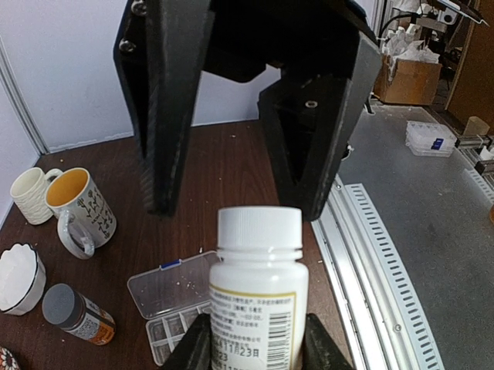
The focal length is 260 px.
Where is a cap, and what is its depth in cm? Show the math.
Location: (251, 227)
Edges: (218, 228), (301, 228)
Apparent size = 301 - 218 = 83 px
Actual size: about 2.6 cm
Depth = focal length * actual size / apparent size = 260 * 2.6 / 83 = 8.1 cm
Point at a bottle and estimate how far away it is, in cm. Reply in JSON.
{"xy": [258, 283], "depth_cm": 7.1}
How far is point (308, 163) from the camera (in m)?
0.099
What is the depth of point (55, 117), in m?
0.594
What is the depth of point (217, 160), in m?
0.545
